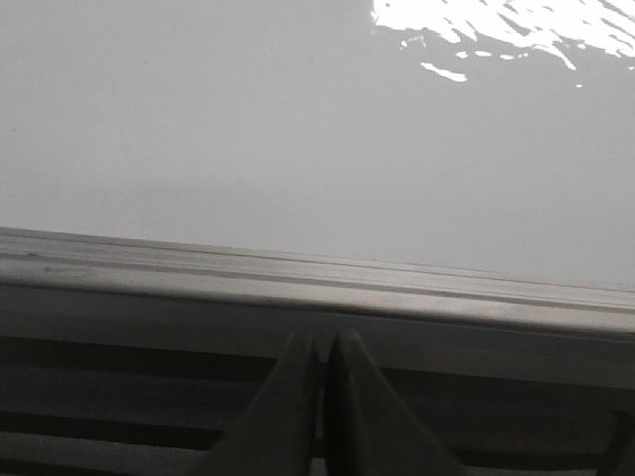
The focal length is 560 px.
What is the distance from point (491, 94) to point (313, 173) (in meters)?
0.077

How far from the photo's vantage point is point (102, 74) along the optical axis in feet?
0.698

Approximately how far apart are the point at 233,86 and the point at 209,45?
0.018 metres

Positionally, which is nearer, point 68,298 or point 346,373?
point 346,373

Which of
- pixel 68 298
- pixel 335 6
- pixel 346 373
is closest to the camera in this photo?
pixel 346 373

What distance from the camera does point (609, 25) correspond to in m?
0.222

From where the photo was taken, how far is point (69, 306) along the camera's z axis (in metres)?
0.197

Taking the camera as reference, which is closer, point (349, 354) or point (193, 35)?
point (349, 354)

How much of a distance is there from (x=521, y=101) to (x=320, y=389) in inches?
6.35

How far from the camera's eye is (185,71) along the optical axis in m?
0.214

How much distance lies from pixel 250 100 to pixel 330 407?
142 millimetres

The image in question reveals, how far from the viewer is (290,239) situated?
0.700 ft

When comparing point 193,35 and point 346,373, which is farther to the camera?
point 193,35

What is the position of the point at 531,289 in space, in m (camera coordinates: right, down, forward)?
(0.081, 0.020, 0.214)

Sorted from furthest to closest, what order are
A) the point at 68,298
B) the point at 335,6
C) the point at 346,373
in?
the point at 335,6, the point at 68,298, the point at 346,373

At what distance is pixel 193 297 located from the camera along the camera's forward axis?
0.637 feet

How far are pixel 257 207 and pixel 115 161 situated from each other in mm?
56

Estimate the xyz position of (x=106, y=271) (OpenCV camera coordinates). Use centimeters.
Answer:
(-7.4, 1.2, 19.8)

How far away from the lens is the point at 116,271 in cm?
19.7

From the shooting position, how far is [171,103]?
0.213 m

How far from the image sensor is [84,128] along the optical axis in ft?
0.694

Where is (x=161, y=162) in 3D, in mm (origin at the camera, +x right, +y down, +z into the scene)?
(-59, -29, 212)

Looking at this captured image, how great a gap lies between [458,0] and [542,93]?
50 millimetres
